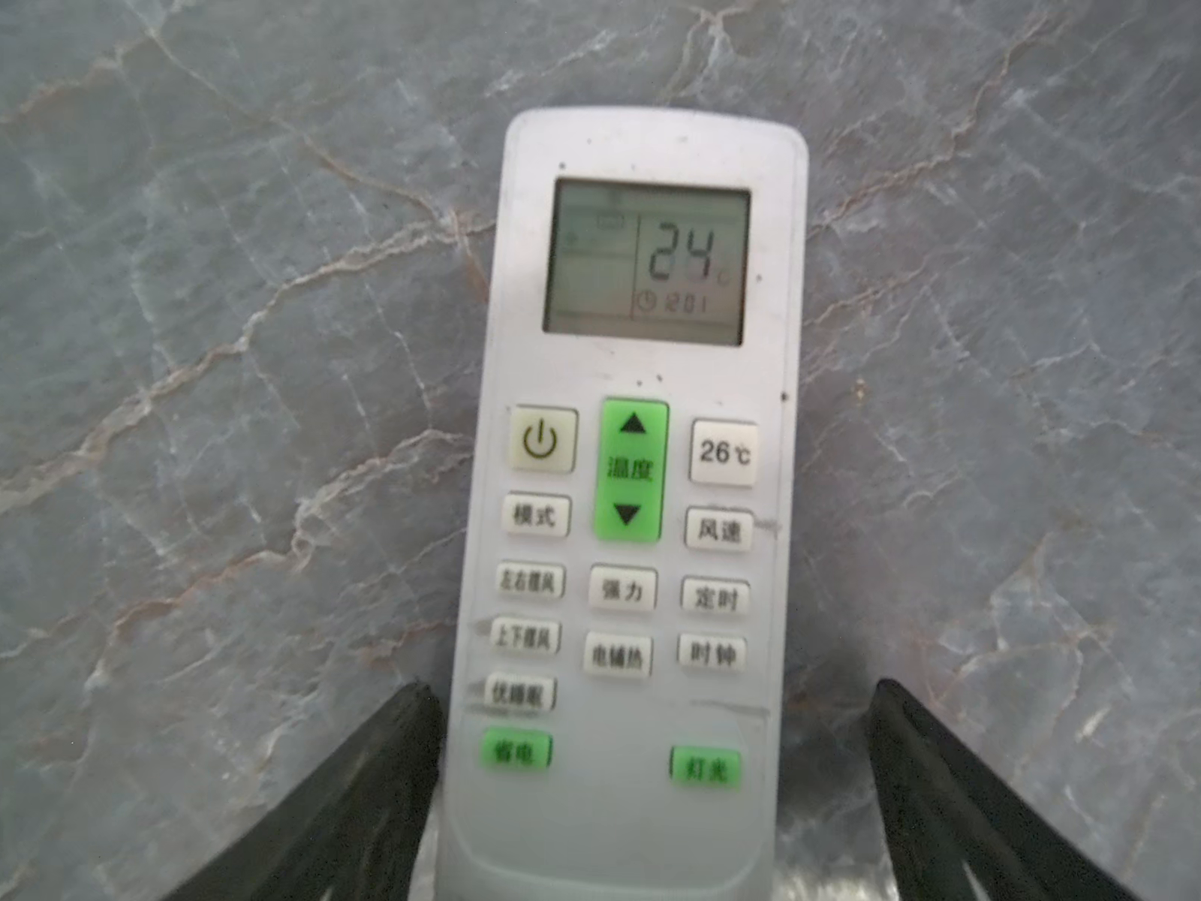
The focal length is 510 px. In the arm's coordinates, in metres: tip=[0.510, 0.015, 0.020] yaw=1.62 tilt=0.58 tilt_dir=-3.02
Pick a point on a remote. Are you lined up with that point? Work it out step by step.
Remote: at (612, 748)
Going straight down, the gripper lands at: (646, 719)
Offset right in the image: about -0.005 m
Offset up in the image: about 0.001 m
Image right, in the arm's axes = (cos(yaw), sin(yaw)) = (cos(1.62), sin(1.62)) = (-0.049, 0.999)
Image up, in the arm's axes = (-sin(yaw), cos(yaw)) = (-0.999, -0.049)
Move = offset right * image right + offset up * image up = -0.005 * (-0.049, 0.999) + 0.001 * (-0.999, -0.049) = (-0.001, -0.005) m
Target = tip + move = (0.510, 0.015) + (-0.001, -0.005) = (0.509, 0.010) m
Distance to move = sqrt((-0.001)^2 + (-0.005)^2) = 0.005 m
Lined up (within 0.02 m)? 0.005 < 0.02, so yes
